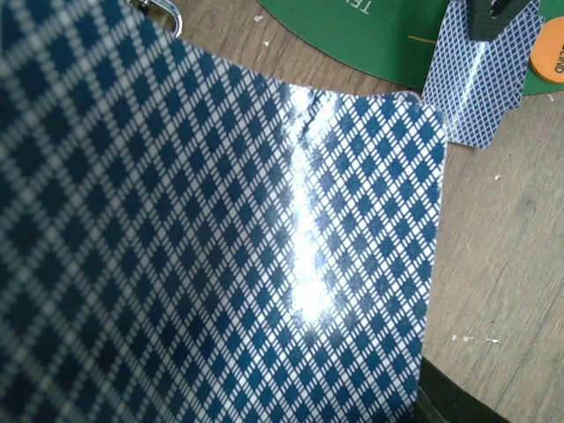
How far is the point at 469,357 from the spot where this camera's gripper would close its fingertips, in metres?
0.216

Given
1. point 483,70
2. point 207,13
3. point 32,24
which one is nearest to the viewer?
point 32,24

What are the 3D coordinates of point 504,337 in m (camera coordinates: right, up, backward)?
(0.159, -0.089, -0.248)

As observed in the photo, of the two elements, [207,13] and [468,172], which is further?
[207,13]

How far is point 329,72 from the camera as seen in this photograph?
0.270 m

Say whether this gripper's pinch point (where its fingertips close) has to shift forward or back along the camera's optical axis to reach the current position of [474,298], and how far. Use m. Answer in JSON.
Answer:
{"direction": "forward", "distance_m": 0.156}

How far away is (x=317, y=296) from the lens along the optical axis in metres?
0.055

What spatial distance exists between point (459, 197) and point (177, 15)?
262mm

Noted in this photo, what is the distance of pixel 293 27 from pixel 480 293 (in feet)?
0.814

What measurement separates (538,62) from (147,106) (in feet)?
0.977

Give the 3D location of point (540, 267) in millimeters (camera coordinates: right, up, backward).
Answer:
(184, -38, -247)

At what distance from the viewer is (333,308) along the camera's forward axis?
0.055 meters

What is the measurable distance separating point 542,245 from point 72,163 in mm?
297

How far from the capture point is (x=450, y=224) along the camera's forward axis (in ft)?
0.838

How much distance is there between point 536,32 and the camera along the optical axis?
0.764 ft

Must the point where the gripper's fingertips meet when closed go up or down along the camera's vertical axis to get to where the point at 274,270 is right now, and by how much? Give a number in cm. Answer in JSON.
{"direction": "up", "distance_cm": 2.6}

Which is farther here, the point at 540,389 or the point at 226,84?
the point at 540,389

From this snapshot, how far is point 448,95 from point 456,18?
50mm

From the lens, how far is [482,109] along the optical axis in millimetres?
243

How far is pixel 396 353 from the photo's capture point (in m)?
0.056

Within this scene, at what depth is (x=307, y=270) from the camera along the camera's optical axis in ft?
0.180

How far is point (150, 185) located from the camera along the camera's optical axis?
4.8 centimetres

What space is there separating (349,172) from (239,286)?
2.5 centimetres

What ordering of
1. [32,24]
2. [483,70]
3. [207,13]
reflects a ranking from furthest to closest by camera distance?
[207,13]
[483,70]
[32,24]

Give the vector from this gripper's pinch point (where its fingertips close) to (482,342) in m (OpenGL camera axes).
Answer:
(0.143, -0.059, -0.154)

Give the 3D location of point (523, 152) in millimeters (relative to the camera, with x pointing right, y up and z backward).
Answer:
(174, 45, -251)

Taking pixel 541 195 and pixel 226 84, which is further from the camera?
pixel 541 195
